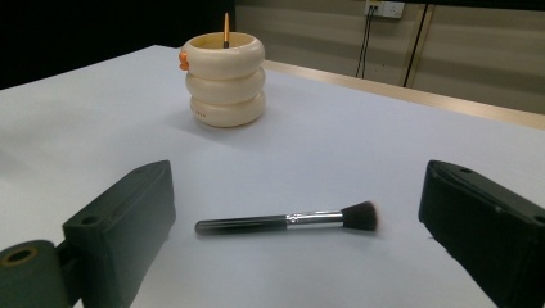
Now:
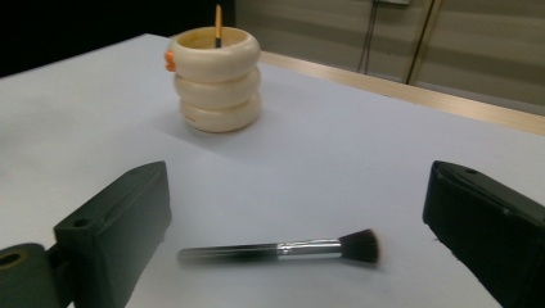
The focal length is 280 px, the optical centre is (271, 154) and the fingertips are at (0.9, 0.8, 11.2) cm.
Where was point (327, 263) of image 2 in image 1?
[330, 231]
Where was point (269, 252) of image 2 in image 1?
[278, 222]
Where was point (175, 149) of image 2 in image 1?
[186, 142]
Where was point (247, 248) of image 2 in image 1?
[258, 219]
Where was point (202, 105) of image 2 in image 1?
[212, 102]
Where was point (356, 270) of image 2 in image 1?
[356, 237]
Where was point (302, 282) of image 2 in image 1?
[308, 247]
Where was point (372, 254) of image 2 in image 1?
[371, 223]
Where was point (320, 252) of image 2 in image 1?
[324, 221]
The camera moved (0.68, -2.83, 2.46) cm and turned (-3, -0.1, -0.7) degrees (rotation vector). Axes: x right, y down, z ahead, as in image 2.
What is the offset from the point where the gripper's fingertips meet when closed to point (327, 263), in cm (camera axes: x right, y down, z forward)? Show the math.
In image 1: (330, 231)
Lens distortion: small
With the camera's turn undone = (330, 231) rotated by (3, 0.1, 0.7) degrees = (329, 216)
Shift in y = 216 − 263 = -47 px
Pixels from centre = 216 − 154 = 62 px
Depth = (focal length × move down − pixels from centre × move ahead) ÷ shift = (280 × (-2.83) − 62 × 2.46) ÷ (-47) = (-792.4 − 152.52) ÷ (-47) = -944.92 ÷ (-47) = 20.1 cm
Right of the camera = (x − centre x) × depth ÷ focal length = (327 − 271) × 20.1 ÷ 280 = 4.0 cm
Down from the camera = (y − centre y) × depth ÷ focal length = (263 − 154) × 20.1 ÷ 280 = 7.8 cm
Offset = (right, down, depth) − fingertips = (4.0, 7.8, 20.1) − (0.9, 0.8, 11.2) = (3.1, 7.0, 8.9) cm
Between the fingers? no
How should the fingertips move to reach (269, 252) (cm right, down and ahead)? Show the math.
In image 1: (278, 222)
Lens distortion: small
With the camera's turn undone = (278, 222) rotated by (3, 0.1, 0.7) degrees = (278, 207)
Shift in y = 207 − 252 = -45 px
Pixels from centre = 207 − 154 = 53 px
Depth = (focal length × move down − pixels from centre × move ahead) ÷ shift = (280 × (-2.83) − 53 × 2.46) ÷ (-45) = (-792.4 − 130.38) ÷ (-45) = -922.78 ÷ (-45) = 20.5 cm
Right of the camera = (x − centre x) × depth ÷ focal length = (269 − 271) × 20.5 ÷ 280 = -0.1 cm
Down from the camera = (y − centre y) × depth ÷ focal length = (252 − 154) × 20.5 ÷ 280 = 7.2 cm
Offset = (right, down, depth) − fingertips = (-0.1, 7.2, 20.5) − (0.9, 0.8, 11.2) = (-1.0, 6.4, 9.3) cm
Between the fingers? no
